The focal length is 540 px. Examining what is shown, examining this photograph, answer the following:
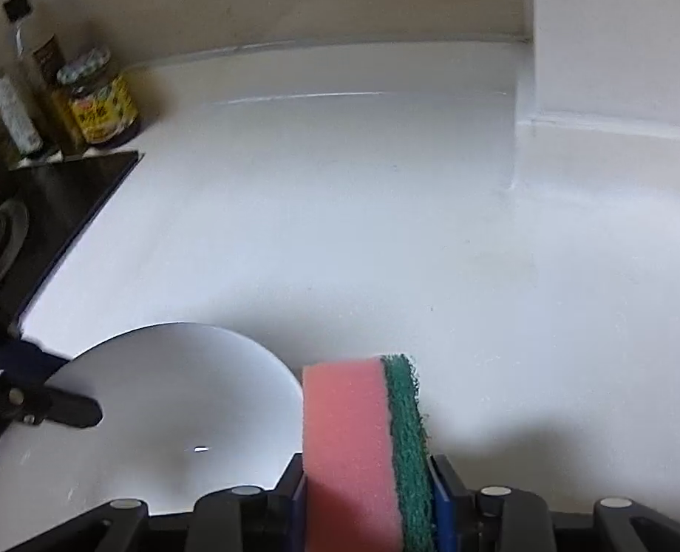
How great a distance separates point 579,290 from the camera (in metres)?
0.296

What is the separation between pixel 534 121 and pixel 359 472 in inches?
11.11

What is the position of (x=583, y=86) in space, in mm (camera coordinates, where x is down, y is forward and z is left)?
(-122, 307, -149)

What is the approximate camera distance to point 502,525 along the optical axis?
78 mm

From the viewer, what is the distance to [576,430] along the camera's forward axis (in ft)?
0.789

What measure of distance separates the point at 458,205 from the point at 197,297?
180mm

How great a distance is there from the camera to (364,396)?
0.433ft

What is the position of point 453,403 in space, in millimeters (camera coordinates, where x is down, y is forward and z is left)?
(62, 264, -56)

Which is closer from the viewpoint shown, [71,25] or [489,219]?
[489,219]

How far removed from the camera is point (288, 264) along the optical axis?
0.349 metres

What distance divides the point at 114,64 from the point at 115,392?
398 mm

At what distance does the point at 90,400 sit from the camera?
0.224 meters

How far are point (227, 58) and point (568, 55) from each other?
1.078ft

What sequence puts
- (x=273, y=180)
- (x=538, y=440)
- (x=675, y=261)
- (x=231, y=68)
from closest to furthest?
(x=538, y=440), (x=675, y=261), (x=273, y=180), (x=231, y=68)

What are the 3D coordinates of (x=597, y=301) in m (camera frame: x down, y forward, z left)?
(0.012, 0.289, -0.145)

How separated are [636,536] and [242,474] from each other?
18.3cm

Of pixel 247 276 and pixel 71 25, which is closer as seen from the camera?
pixel 247 276

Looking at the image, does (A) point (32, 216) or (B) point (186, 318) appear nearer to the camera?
(B) point (186, 318)

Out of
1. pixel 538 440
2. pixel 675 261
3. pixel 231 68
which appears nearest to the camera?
pixel 538 440

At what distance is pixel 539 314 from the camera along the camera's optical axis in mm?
290

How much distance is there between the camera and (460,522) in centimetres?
9.4

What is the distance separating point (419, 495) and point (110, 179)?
0.441m

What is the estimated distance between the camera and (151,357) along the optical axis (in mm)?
223
